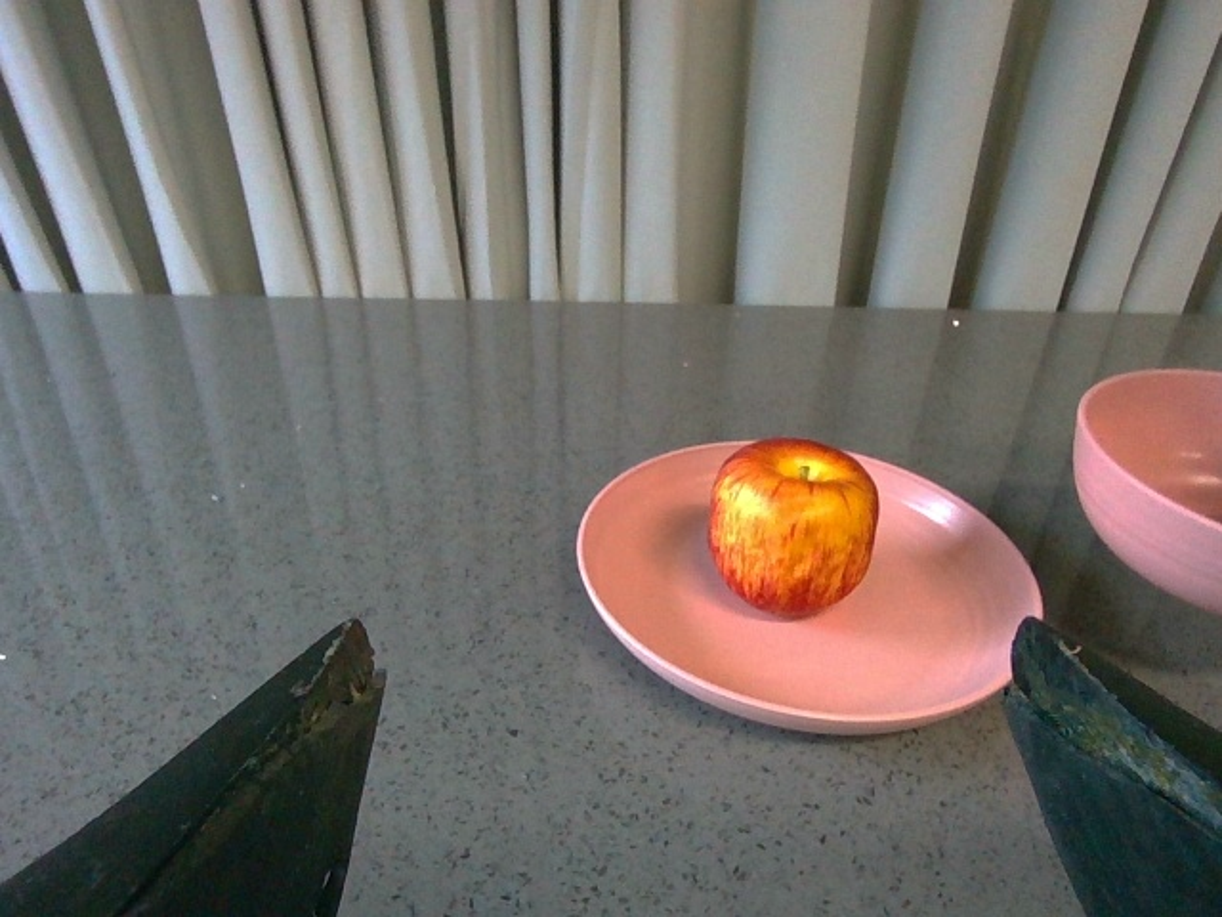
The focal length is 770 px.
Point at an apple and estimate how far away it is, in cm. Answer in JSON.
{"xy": [793, 526], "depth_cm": 29.2}
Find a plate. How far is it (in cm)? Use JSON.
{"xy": [900, 639], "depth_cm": 31.7}
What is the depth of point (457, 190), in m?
0.669
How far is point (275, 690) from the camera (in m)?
0.081
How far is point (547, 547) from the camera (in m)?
0.378
